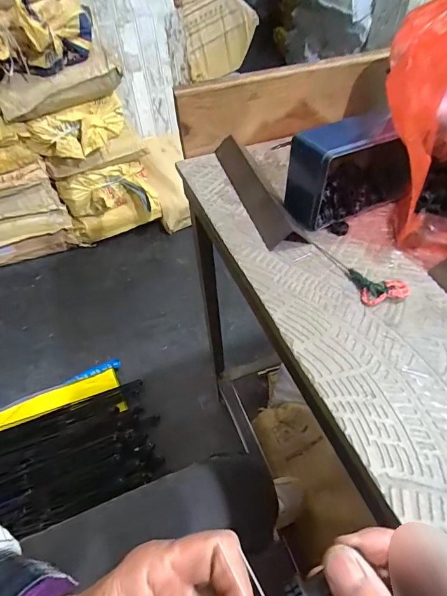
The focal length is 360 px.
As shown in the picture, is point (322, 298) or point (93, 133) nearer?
point (322, 298)

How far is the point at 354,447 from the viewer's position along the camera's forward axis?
265mm

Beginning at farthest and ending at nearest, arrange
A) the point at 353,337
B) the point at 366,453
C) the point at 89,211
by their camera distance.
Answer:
1. the point at 89,211
2. the point at 353,337
3. the point at 366,453

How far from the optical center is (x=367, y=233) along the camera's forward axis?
1.407 feet

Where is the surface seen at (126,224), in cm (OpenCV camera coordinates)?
(-47.3, -35.8, 177.2)

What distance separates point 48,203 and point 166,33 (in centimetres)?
102.5

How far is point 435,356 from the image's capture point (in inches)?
12.33

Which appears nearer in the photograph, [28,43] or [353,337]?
[353,337]

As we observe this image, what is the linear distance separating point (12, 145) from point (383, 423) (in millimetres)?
1633

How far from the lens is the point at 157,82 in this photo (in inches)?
79.26

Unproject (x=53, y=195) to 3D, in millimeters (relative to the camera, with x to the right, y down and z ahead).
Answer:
(-736, -445, 1571)

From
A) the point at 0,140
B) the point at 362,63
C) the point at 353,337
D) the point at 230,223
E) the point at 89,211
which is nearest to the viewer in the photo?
the point at 353,337

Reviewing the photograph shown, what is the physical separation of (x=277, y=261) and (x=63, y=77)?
1354mm

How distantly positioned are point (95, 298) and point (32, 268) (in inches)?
16.85

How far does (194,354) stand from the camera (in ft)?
4.134

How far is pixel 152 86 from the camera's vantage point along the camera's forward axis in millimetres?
2028

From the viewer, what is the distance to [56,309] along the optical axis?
1.493 metres

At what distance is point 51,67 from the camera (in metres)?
1.272

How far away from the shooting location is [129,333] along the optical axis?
132.7 centimetres

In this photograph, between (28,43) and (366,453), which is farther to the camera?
(28,43)

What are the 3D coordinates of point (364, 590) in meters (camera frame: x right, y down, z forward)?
(0.057, 0.118, 0.146)

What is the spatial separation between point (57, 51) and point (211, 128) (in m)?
1.068

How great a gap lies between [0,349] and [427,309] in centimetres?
145.8
